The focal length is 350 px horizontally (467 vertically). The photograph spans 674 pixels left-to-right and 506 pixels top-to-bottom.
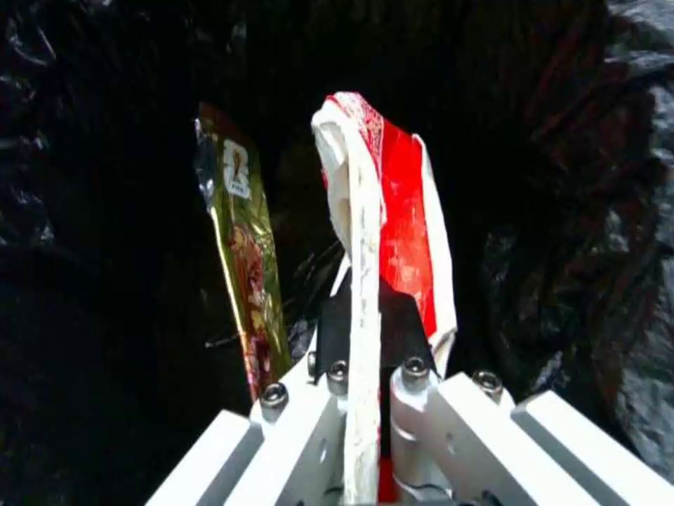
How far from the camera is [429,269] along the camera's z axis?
0.140 metres

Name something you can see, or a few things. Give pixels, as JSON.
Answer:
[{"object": "red wrapper", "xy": [394, 211]}]

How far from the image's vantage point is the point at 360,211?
100 millimetres

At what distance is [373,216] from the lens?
10.0 cm

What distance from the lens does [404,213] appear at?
0.142m

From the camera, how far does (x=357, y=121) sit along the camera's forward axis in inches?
4.45
